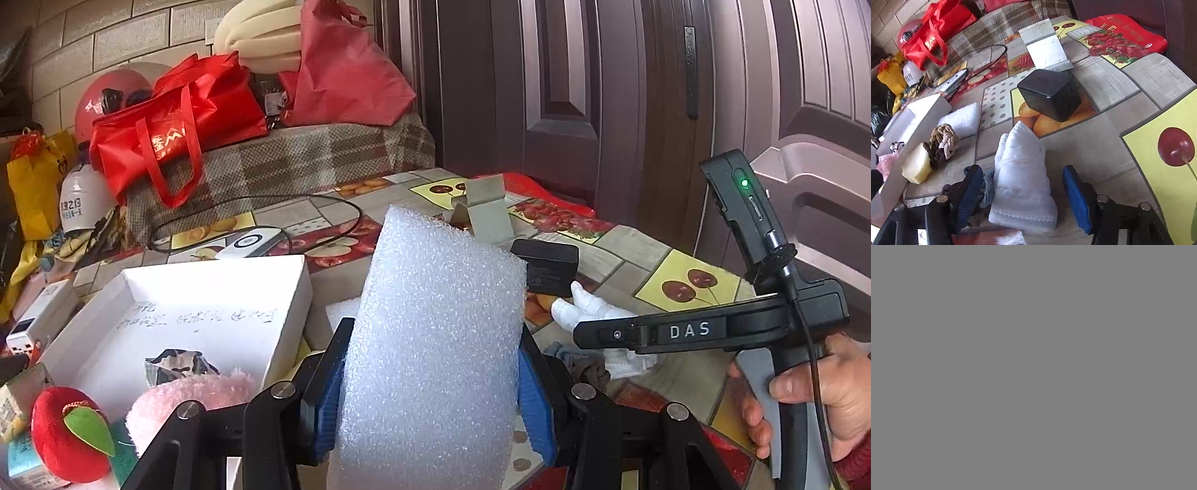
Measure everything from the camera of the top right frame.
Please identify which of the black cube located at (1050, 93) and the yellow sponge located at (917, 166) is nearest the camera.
Of the black cube located at (1050, 93) and the yellow sponge located at (917, 166), the lower depth value goes to the black cube.
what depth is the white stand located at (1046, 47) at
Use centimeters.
The white stand located at (1046, 47) has a depth from the camera of 23.9 centimeters.
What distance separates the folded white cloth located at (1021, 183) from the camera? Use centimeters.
The camera is separated from the folded white cloth located at (1021, 183) by 10.4 centimeters.
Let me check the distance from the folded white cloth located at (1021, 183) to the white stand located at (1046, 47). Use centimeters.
The straight-line distance between the folded white cloth located at (1021, 183) and the white stand located at (1046, 47) is 22.1 centimeters.
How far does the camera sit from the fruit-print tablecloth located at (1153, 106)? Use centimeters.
The estimated depth of the fruit-print tablecloth located at (1153, 106) from the camera is 11.8 centimeters.
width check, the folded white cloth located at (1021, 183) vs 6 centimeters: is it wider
no
